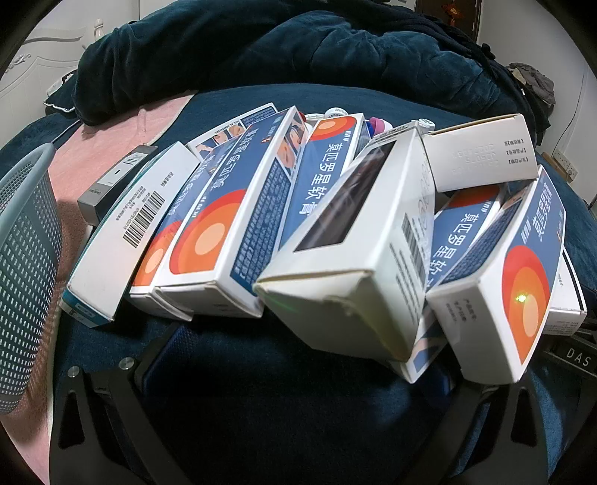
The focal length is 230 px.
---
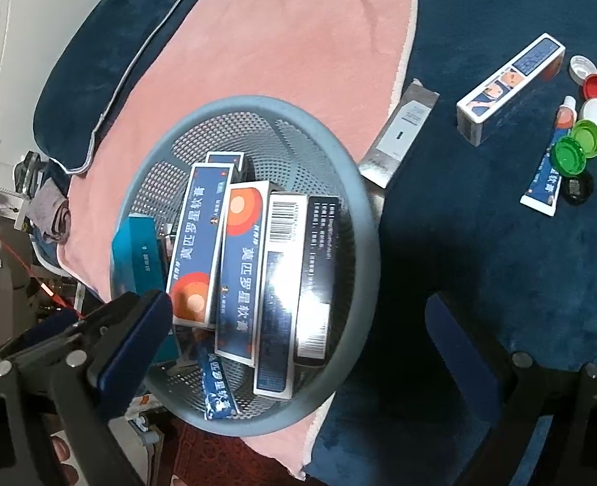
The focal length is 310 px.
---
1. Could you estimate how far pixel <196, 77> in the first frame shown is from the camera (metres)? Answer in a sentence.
The estimated depth of pixel <196, 77> in the first frame shown from the camera is 0.398m.
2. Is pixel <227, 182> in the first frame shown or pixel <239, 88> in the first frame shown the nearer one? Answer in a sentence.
Of pixel <227, 182> in the first frame shown and pixel <239, 88> in the first frame shown, the camera is closer to pixel <227, 182> in the first frame shown.
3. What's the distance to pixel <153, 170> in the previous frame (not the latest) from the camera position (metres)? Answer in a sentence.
The distance from the camera to pixel <153, 170> in the previous frame (not the latest) comes out to 0.120m.
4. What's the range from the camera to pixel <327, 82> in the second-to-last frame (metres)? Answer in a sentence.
From the look of it, pixel <327, 82> in the second-to-last frame is 0.449m from the camera.
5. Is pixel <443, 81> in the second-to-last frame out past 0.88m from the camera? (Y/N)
N.
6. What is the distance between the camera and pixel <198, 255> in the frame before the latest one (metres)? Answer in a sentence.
In camera coordinates, pixel <198, 255> in the frame before the latest one has a depth of 0.083m.
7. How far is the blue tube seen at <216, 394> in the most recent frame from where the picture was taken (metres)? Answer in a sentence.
The range from the camera to the blue tube seen at <216, 394> in the most recent frame is 0.194m.
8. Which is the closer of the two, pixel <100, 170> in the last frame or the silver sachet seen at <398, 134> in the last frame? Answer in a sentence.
Depth-wise, of pixel <100, 170> in the last frame and the silver sachet seen at <398, 134> in the last frame, the nearer is the silver sachet seen at <398, 134> in the last frame.
